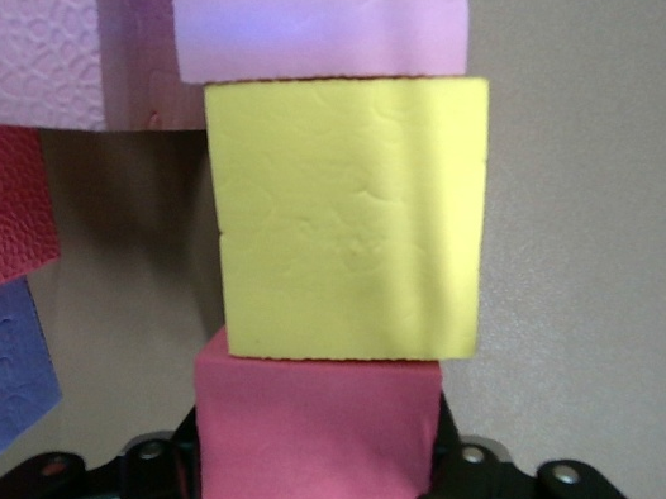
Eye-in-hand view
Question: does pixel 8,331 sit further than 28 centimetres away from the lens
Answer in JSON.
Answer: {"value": false}

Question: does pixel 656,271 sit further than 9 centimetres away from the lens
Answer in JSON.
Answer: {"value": true}

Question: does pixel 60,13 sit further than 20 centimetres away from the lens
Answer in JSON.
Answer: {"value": false}

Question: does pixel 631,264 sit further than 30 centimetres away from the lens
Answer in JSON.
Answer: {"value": false}

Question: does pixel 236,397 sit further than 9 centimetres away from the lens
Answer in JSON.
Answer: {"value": true}

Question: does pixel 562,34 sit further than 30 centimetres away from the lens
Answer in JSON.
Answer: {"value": false}

